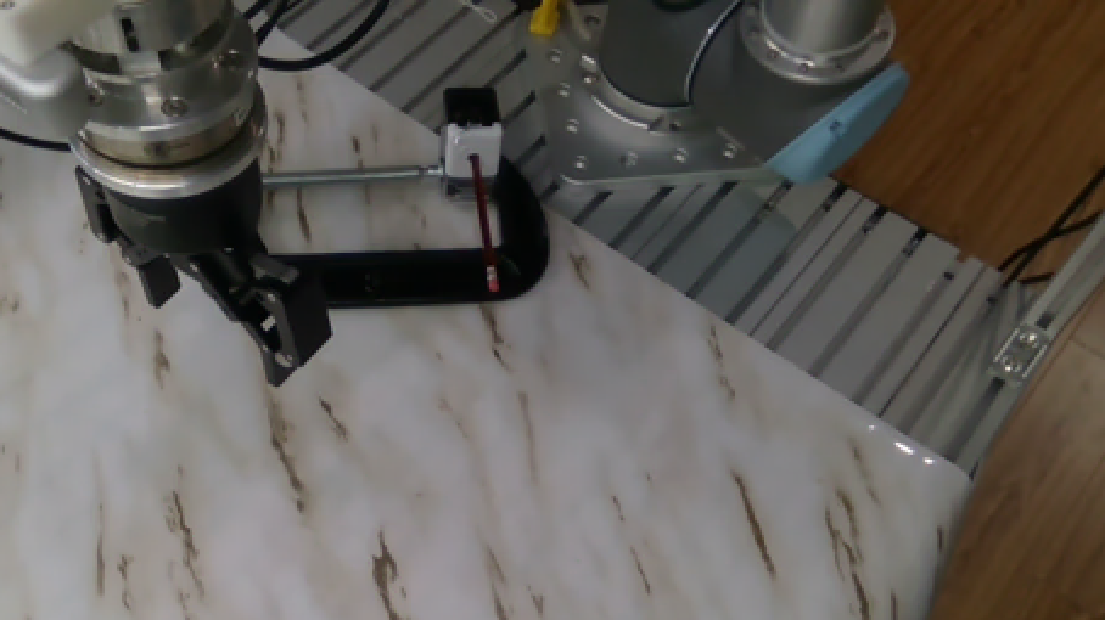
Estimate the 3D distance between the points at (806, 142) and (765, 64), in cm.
6.9
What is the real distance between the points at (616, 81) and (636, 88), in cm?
2.1
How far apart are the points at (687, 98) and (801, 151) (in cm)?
11.9
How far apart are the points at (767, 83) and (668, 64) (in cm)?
10.9
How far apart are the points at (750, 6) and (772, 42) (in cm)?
4.6
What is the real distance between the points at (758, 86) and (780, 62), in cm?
3.1
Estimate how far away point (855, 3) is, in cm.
77.7
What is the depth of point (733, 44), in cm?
88.7
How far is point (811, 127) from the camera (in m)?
0.862
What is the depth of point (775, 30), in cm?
82.4
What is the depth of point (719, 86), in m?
0.906
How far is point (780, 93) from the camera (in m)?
0.854
